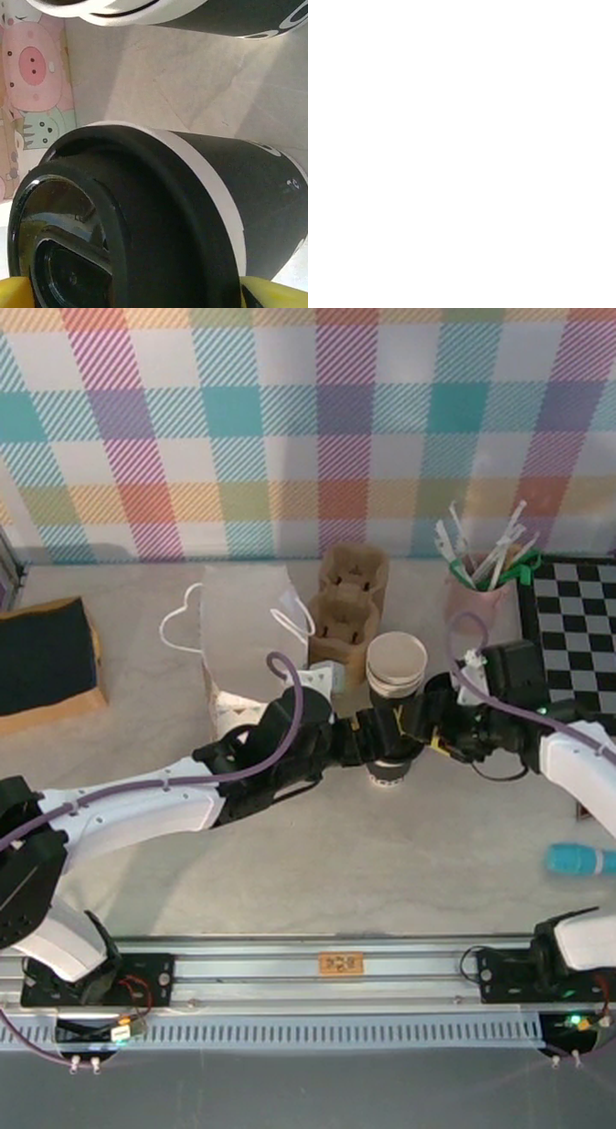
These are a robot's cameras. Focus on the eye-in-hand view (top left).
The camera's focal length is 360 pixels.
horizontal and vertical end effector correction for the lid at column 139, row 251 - right 2 millimetres, up 16 millimetres
